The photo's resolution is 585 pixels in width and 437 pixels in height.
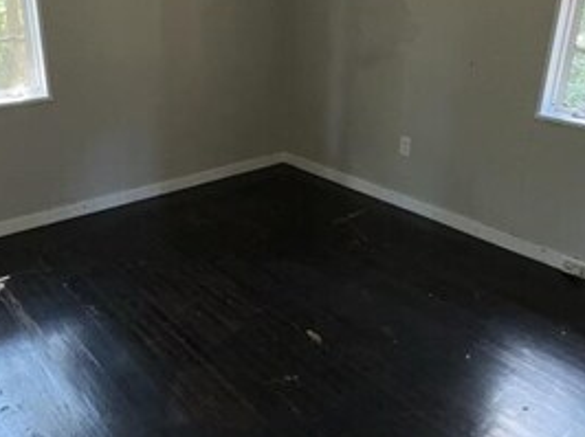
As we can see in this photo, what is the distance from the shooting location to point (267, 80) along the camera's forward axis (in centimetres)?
421

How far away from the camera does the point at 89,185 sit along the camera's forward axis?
3464mm

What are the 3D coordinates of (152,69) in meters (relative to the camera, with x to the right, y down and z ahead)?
(-0.91, -0.97, 3.51)

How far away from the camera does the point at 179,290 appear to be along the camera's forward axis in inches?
109

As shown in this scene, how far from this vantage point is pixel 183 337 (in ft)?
7.99

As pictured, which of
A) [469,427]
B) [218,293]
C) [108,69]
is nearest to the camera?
[469,427]

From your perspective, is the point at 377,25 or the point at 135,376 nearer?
the point at 135,376

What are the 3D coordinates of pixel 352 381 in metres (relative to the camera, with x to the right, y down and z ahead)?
(0.22, 0.62, 2.26)

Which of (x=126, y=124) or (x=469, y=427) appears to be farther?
(x=126, y=124)

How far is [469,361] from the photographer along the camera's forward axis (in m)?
2.41

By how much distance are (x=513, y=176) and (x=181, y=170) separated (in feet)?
6.94

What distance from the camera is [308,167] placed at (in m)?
4.39

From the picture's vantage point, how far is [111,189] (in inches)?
141

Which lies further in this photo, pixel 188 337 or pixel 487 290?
pixel 487 290

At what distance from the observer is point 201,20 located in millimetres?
3652

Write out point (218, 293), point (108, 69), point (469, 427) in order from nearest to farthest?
point (469, 427) < point (218, 293) < point (108, 69)

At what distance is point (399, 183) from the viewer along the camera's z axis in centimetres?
379

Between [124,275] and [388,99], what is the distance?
1.99 metres

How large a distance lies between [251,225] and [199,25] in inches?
54.7

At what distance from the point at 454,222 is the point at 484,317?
945 mm

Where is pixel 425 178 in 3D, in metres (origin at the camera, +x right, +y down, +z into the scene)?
(0.80, -0.26, 3.62)

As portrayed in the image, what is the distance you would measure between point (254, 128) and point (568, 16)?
7.22 ft

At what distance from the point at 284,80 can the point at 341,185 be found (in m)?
0.93
